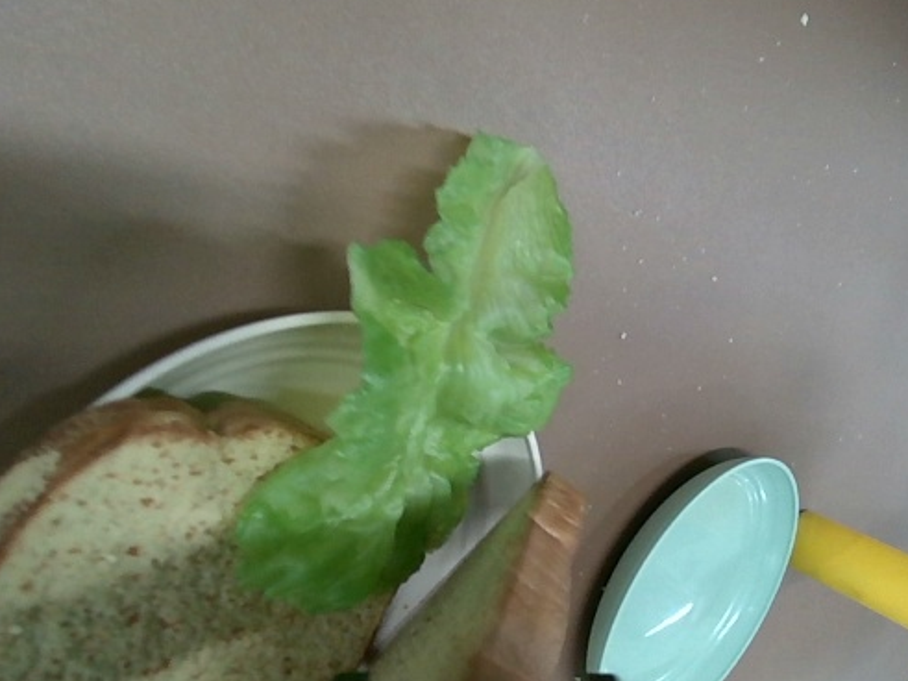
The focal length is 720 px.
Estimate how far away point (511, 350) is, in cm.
25.0
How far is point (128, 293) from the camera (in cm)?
19.2
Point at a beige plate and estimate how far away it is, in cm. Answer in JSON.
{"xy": [296, 361], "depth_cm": 21.4}
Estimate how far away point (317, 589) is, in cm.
22.3
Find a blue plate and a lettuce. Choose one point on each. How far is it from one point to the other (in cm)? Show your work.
Blue plate: pixel (698, 574), depth ≈ 48.0 cm
Lettuce: pixel (337, 528), depth ≈ 21.5 cm
Difference across the image ≈ 18.5 cm
Depth difference = 48.0 - 21.5 = 26.5 cm
Distance = √(difference across the image² + depth difference²) = √(18.5² + 26.5²) = 32.3 cm
